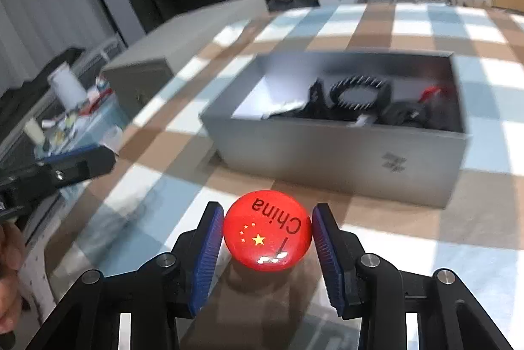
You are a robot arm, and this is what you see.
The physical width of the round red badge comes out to 4.2 cm.
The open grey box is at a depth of 15.5 cm.
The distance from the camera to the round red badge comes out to 11.3 cm.
